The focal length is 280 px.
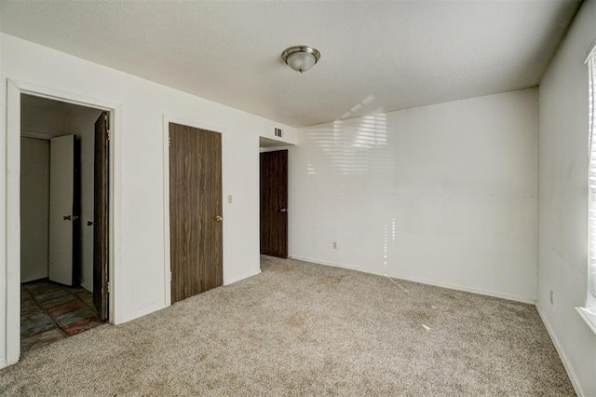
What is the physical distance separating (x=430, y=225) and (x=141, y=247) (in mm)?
3533

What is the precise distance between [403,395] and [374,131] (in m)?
3.35

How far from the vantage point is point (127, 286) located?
269 centimetres

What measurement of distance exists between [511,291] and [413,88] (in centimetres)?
261

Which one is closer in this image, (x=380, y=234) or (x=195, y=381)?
(x=195, y=381)

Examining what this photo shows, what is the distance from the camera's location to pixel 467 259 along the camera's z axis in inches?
137

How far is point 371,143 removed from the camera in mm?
4219

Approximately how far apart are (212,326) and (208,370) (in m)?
0.63

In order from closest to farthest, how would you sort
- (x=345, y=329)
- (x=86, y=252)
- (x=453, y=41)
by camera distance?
(x=453, y=41), (x=345, y=329), (x=86, y=252)

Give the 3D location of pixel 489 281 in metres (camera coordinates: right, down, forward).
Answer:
(2.33, 1.01, 3.35)

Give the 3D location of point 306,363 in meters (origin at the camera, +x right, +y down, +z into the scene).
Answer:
(0.06, 1.21, 2.02)

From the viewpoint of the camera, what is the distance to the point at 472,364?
6.62 ft

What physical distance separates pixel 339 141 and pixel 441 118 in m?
1.53

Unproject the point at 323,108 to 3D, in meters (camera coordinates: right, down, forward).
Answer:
(0.35, -1.25, 3.82)

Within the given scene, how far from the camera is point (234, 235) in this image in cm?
383

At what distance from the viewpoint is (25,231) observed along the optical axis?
3814mm

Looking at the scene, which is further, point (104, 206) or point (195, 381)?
point (104, 206)

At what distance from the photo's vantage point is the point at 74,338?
2.37 m

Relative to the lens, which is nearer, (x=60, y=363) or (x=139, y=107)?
(x=60, y=363)

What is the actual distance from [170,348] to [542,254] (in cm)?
363

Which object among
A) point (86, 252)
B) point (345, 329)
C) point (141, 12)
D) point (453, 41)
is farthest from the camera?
point (86, 252)

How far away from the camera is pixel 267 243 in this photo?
540 cm

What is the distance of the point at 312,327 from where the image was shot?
2.56 metres
